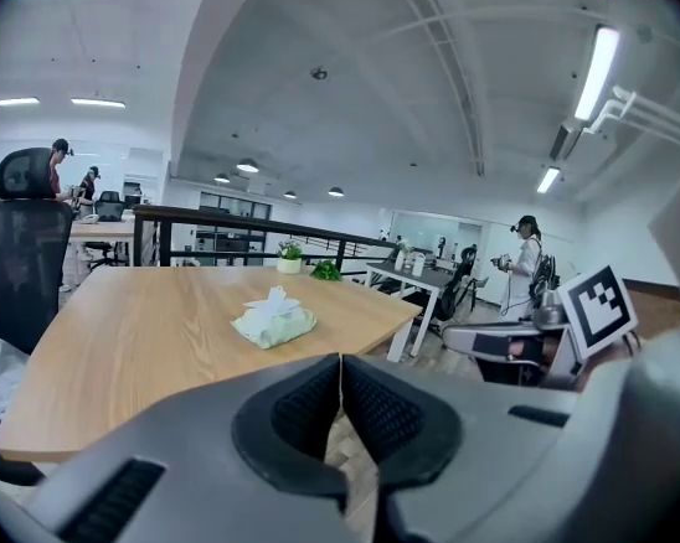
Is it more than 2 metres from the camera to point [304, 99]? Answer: Yes
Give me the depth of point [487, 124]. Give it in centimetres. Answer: 228.8 centimetres
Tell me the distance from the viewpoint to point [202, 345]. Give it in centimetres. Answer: 32.3 centimetres
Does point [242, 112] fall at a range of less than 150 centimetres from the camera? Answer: No
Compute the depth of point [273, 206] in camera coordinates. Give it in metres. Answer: 6.753 metres
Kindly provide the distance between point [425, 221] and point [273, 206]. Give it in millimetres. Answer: 5432 millimetres
